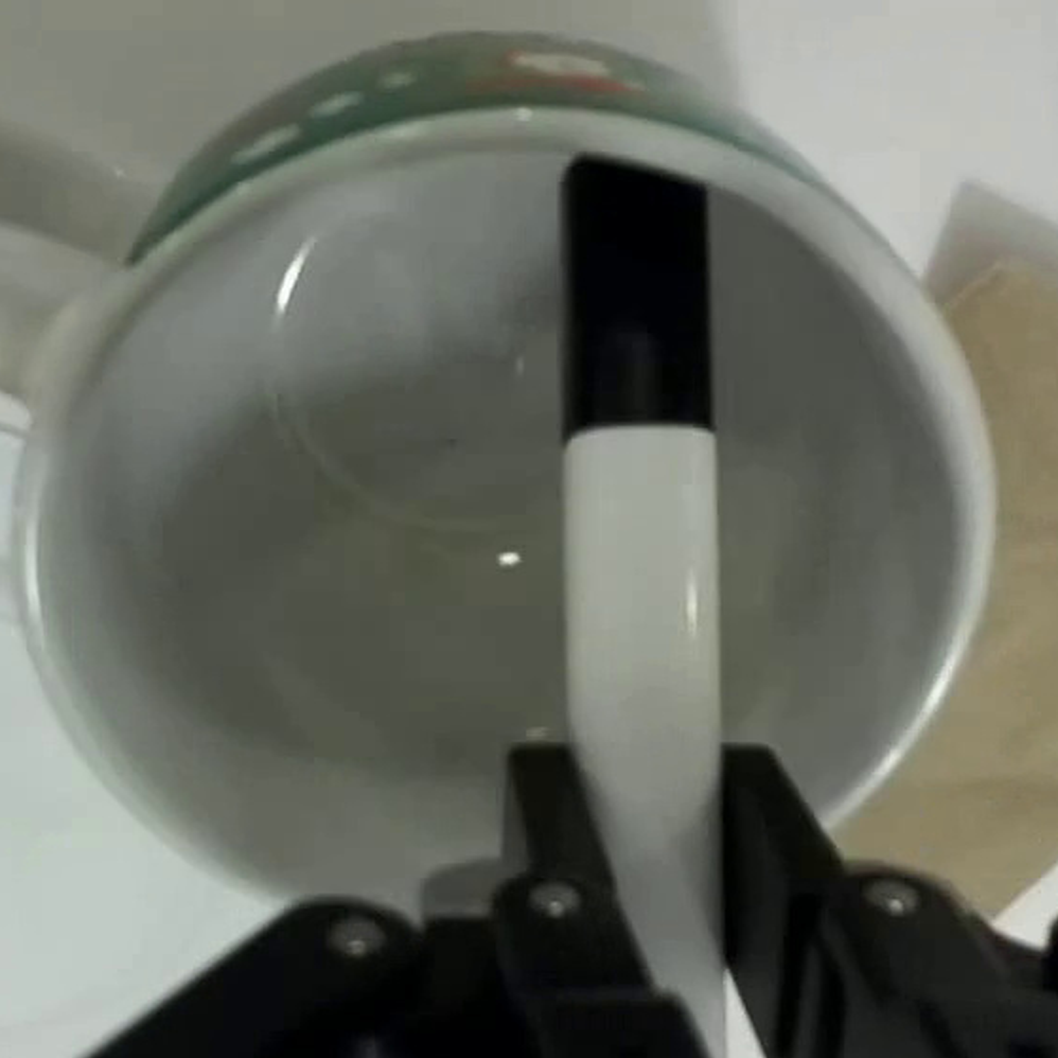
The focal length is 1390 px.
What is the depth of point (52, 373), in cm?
14.8
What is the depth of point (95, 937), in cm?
31.7
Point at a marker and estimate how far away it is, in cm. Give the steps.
Position in the image: (640, 570)
Edges: (565, 613), (720, 611)
Apparent size = sqrt((720 - 565)**2 + (613 - 611)**2) = 155 px
Physical size ~ 1.7 cm
Distance = focal length * physical size / apparent size = 1390 * 1.7 / 155 = 15.2 cm
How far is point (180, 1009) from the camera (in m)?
0.111
